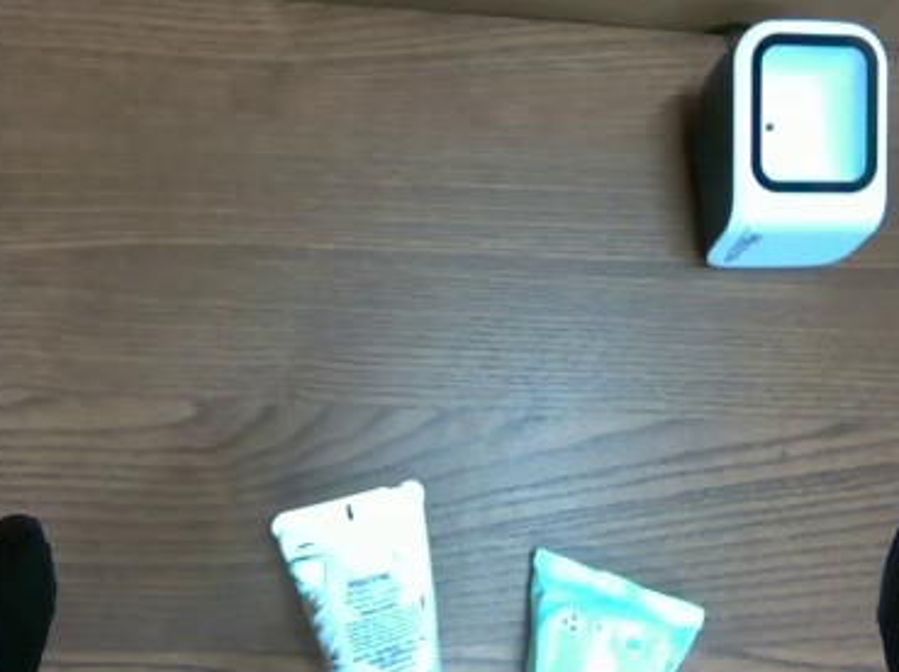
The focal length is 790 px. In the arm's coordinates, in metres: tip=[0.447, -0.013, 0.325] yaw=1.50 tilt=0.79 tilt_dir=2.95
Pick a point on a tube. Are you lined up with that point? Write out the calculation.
Tube: at (349, 539)
Where the gripper would land if it went straight down: (368, 552)
Error right in the image ≈ -0.009 m
Error up in the image ≈ 0.006 m
Image right, in the arm's axes = (cos(yaw), sin(yaw)) = (cos(1.50), sin(1.50)) = (0.071, 0.997)
Image up, in the arm's axes = (-sin(yaw), cos(yaw)) = (-0.997, 0.071)
Move = error right × image right + error up × image up = -0.009 × (0.071, 0.997) + 0.006 × (-0.997, 0.071) = (-0.007, -0.009) m
New position = tip + move = (0.447, -0.013) + (-0.007, -0.009) = (0.440, -0.022) m
Length of the move = √((-0.007)² + (-0.009)²) = 0.011 m
Lined up (within 0.02 m)? 0.011 < 0.02, so yes
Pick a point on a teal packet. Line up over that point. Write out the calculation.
Teal packet: at (615, 631)
Where the gripper would land if it went straight down: (368, 552)
Error right in the image ≈ 0.123 m
Error up in the image ≈ -0.035 m
Image right, in the arm's axes = (cos(yaw), sin(yaw)) = (cos(1.50), sin(1.50)) = (0.071, 0.997)
Image up, in the arm's axes = (-sin(yaw), cos(yaw)) = (-0.997, 0.071)
Move = error right × image right + error up × image up = 0.123 × (0.071, 0.997) + (-0.035) × (-0.997, 0.071) = (0.044, 0.120) m
New position = tip + move = (0.447, -0.013) + (0.044, 0.120) = (0.491, 0.107) m
Length of the move = √(0.044² + 0.120²) = 0.128 m
Lined up before the move (within 0.02 m)? 0.128 ≥ 0.02, so no
